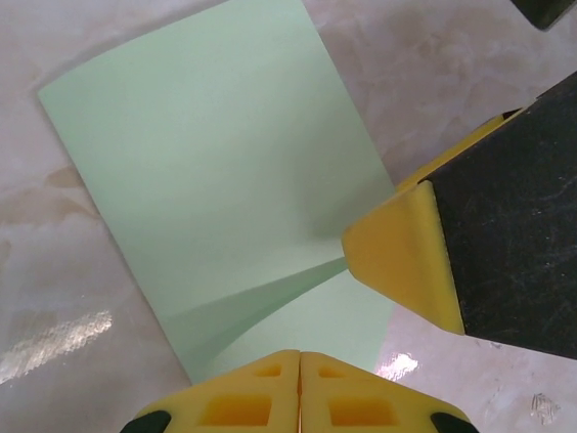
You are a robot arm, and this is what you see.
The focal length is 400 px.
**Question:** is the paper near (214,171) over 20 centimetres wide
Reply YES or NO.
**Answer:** NO

